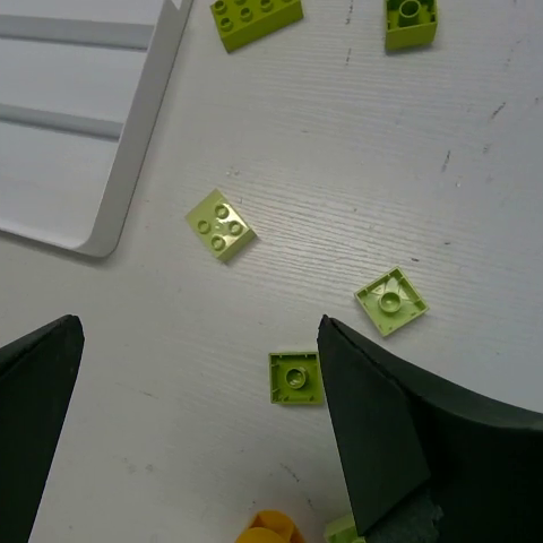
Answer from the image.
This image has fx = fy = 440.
Question: If the green brick at pixel (413, 19) were pushed directly toward the centre of the photo, which way would it move in the image, right or left? Return JSON.
Answer: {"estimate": "left"}

Question: Taking x to grow rightward, would the offset dx = x_centre - x_object for the green brick at pixel (413, 19) be negative or positive? Return JSON.
Answer: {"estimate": "negative"}

